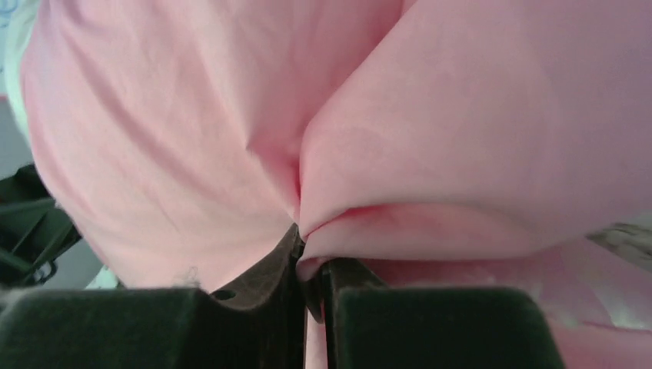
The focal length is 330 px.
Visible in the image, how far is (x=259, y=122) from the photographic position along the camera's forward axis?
0.170m

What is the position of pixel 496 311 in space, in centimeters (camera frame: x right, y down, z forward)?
(1.7, 1.2, 3.3)

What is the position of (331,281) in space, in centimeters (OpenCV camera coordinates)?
(0.1, 2.4, 8.2)

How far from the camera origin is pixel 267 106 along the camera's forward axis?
0.555ft

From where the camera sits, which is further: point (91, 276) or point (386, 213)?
point (91, 276)

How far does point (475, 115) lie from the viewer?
0.373 feet

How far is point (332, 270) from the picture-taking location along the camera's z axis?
0.090m

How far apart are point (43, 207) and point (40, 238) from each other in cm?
3.2

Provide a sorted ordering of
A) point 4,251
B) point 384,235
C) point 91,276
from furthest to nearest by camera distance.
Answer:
point 91,276 > point 4,251 > point 384,235

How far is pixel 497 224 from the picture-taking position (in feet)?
0.378

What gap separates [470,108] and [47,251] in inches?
15.78

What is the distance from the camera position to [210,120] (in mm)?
179

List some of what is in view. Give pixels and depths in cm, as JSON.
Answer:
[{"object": "pillowcase", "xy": [192, 115], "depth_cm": 18.3}]

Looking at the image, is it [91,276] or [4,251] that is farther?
[91,276]

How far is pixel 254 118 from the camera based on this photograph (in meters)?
0.169

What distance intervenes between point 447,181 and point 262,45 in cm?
11.2

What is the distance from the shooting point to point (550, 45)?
0.362 feet

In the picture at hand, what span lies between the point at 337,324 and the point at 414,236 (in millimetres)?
80
